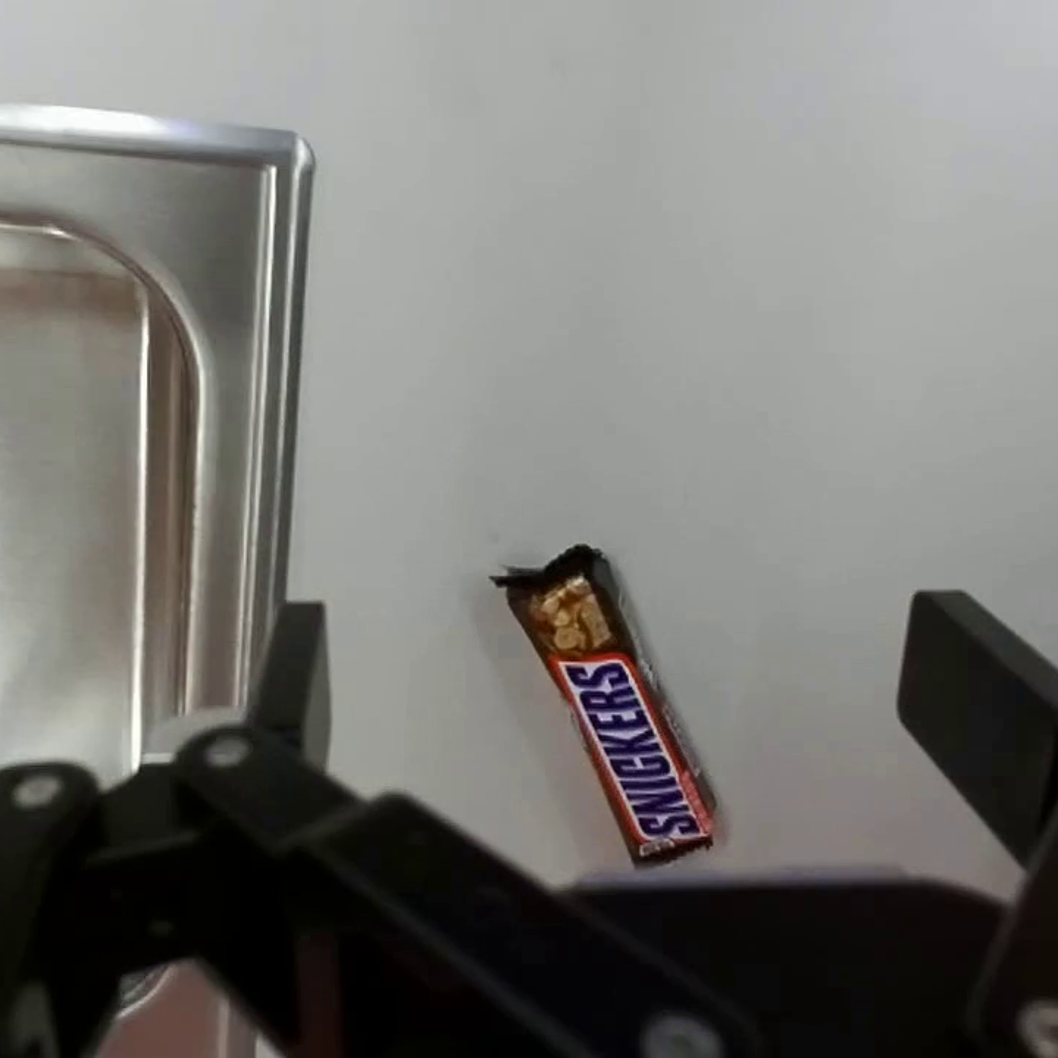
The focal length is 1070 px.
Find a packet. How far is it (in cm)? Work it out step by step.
Position in the image: (617, 706)
Opposite edges: (577, 724), (658, 683)
Apparent span = √((658 − 577)² + (724 − 683)²) = 91 px
Physical span ≈ 3.0 cm
Distance = focal length × physical span / apparent span = 1070 × 3.0 / 91 = 35.3 cm
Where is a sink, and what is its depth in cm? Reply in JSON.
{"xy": [237, 443], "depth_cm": 34.4}
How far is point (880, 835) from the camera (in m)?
0.384
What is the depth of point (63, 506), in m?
0.410
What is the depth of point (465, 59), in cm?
31.1
